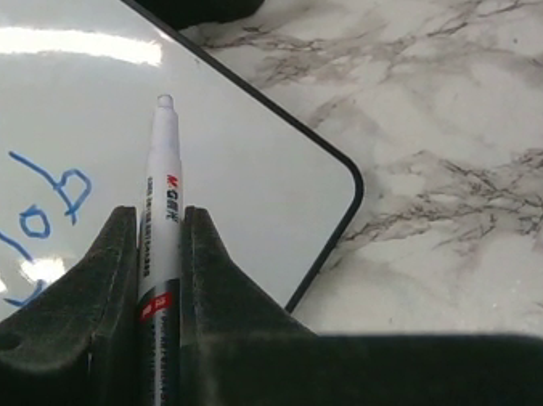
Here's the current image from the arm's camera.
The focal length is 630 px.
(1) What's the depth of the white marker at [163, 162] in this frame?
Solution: 6.1 inches
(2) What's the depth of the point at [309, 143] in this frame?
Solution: 17.3 inches
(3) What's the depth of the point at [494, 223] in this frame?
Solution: 17.8 inches
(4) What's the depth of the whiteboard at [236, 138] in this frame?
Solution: 16.7 inches
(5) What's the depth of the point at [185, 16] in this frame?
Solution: 20.4 inches
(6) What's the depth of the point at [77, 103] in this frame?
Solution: 15.7 inches
